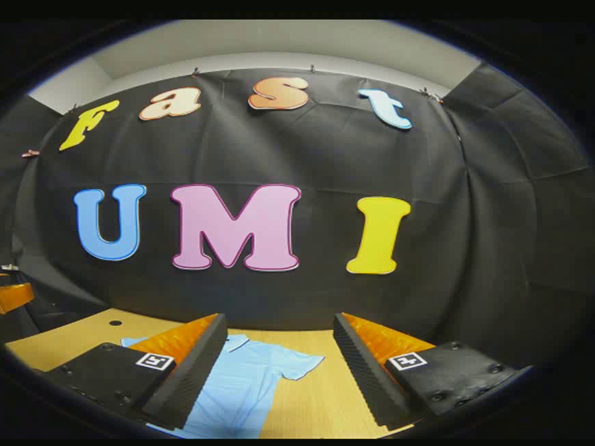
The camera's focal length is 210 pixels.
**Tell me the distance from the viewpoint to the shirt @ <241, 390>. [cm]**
The depth is 31.3 centimetres.

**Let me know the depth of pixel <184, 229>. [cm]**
The camera is 56.0 centimetres from pixel <184, 229>.

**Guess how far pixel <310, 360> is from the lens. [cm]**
The depth is 48.2 centimetres.

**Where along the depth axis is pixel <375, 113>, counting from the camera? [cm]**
Roughly 60.3 centimetres from the viewpoint.

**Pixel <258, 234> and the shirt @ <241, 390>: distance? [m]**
Roughly 0.497 metres in a straight line.

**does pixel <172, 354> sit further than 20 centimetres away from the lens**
No

